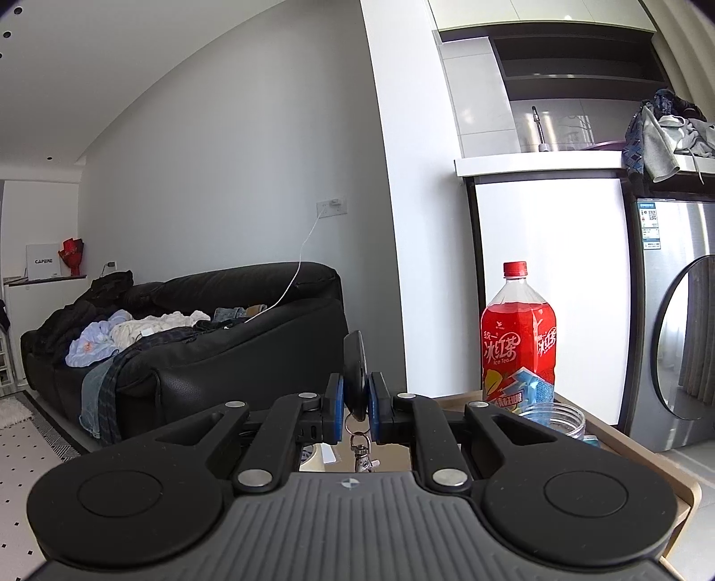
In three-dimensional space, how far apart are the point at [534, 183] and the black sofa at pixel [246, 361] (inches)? 37.5
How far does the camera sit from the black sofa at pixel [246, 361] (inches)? 35.1
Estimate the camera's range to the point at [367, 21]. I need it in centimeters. 100.4
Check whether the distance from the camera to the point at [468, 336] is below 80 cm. Nope
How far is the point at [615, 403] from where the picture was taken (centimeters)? 75.0
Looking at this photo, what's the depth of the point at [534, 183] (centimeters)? 79.5
